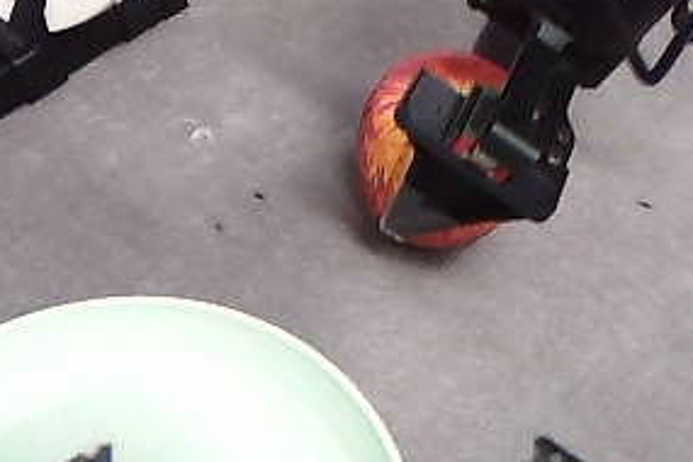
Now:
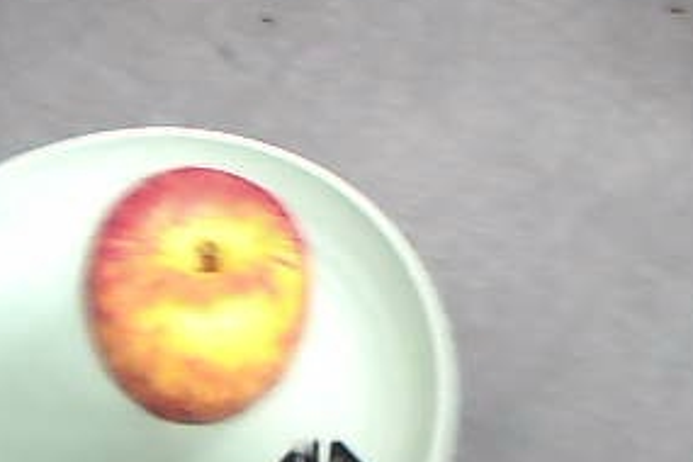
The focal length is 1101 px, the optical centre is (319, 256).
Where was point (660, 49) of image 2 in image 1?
[630, 242]
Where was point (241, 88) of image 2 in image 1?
[231, 261]
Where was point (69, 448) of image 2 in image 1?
out of view
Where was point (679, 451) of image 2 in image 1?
out of view
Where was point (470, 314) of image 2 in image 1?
out of view
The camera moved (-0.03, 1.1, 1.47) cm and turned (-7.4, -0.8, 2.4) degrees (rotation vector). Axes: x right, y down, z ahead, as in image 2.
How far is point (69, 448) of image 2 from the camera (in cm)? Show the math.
Match in image 1: out of view, so can't triangulate
Estimated depth ≈ 36.2 cm
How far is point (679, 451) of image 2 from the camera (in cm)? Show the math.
Match in image 1: out of view, so can't triangulate
Estimated depth ≈ 35.2 cm
